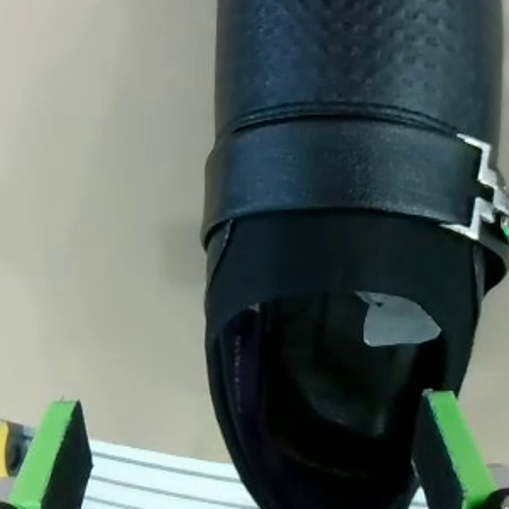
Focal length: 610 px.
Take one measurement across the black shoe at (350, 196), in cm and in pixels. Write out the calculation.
True span ≈ 7.8 cm
Opposite edges: (207, 196), (508, 196)
Span in the image = 508 - 207 = 301 px
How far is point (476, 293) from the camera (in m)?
0.149
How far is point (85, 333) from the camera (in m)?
0.272
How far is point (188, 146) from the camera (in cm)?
22.8
